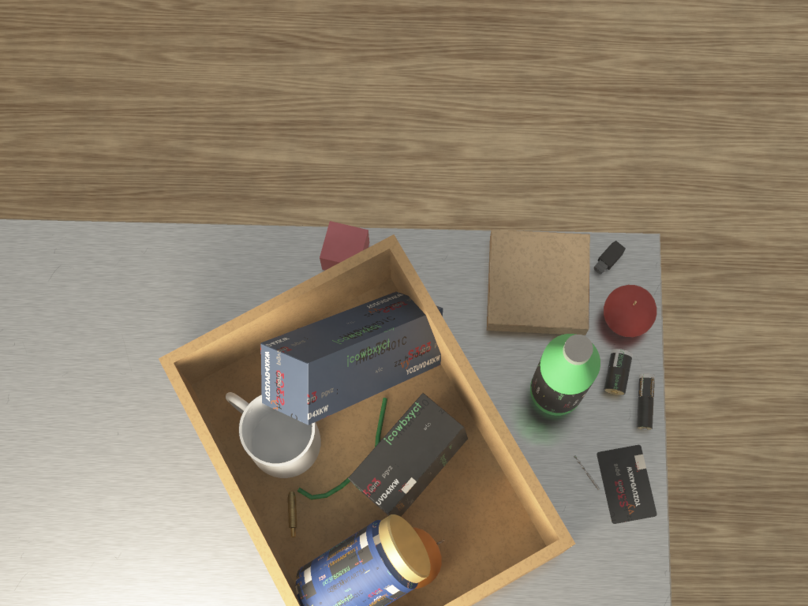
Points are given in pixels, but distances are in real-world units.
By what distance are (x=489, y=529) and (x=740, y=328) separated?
1047 millimetres

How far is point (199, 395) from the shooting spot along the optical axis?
58.99 inches

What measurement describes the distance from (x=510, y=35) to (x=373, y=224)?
0.483m

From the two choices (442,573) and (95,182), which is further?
(95,182)

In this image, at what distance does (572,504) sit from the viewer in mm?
1463

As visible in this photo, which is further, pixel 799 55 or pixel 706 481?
pixel 799 55

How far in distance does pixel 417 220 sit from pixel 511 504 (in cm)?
101.8

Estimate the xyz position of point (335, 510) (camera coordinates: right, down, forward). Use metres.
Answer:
(-0.080, 0.242, 1.460)

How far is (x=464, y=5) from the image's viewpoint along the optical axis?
251.9 centimetres

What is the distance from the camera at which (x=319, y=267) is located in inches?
60.84

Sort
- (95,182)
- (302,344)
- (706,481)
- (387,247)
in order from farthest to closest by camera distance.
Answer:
(95,182) > (706,481) > (387,247) > (302,344)

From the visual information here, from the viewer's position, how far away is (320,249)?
1551 millimetres

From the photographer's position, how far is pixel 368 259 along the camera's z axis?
1424 mm

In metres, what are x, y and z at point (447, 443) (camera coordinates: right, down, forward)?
(0.049, 0.157, 1.397)

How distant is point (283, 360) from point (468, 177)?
1.169m

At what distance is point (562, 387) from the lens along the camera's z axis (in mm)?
1354

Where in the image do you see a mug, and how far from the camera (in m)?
(275, 438), 1.480 m

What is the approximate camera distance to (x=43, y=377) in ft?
4.949

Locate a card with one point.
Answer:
[626, 484]
